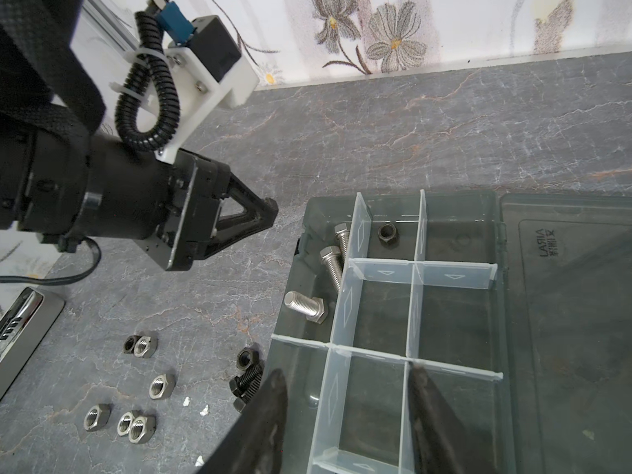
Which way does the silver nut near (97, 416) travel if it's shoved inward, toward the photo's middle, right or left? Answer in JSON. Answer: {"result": "right"}
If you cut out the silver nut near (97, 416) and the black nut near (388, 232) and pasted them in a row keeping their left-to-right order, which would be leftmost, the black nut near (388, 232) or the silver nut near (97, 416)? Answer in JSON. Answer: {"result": "the silver nut"}
